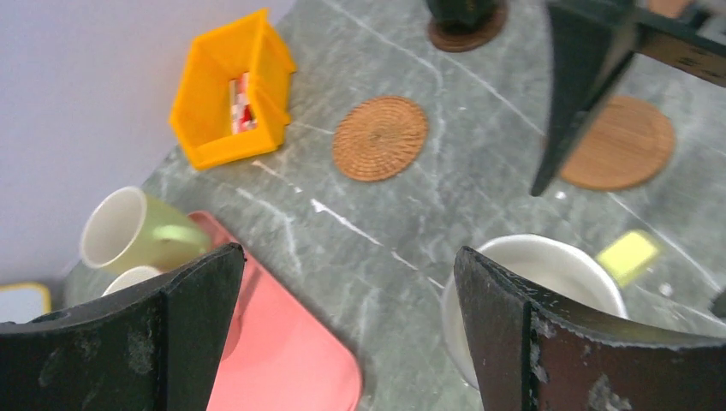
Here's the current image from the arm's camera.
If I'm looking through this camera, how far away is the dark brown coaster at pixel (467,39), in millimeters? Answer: Around 400 millimeters
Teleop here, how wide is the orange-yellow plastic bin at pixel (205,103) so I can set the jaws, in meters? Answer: Around 0.173 meters
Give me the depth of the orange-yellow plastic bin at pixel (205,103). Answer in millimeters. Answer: Around 483 millimeters
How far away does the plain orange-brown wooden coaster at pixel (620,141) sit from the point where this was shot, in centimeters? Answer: Around 29.4 centimeters
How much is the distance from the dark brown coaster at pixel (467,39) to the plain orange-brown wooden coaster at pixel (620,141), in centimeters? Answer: Around 19.2 centimeters
